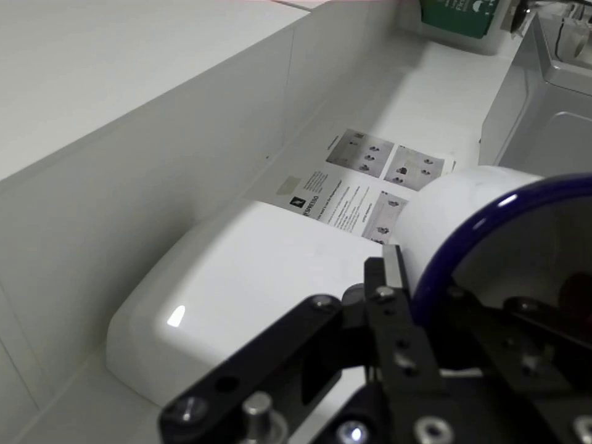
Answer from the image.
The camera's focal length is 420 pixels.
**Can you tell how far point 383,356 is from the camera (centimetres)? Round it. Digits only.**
9

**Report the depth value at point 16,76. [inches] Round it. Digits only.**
16

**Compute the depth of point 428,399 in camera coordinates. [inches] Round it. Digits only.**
3

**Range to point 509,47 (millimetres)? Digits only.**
1619

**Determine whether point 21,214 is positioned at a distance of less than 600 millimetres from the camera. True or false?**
True.

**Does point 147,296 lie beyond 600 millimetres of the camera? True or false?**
False.

